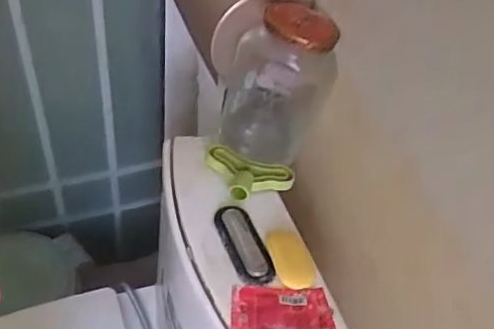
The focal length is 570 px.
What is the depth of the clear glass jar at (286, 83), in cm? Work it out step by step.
Edges: (303, 3), (251, 161)
True size: about 19.4 cm
Apparent size = sqrt((303 - 251)^2 + (161 - 3)^2) = 166 px
Depth = focal length * true size / apparent size = 570 * 19.4 / 166 = 66.6 cm
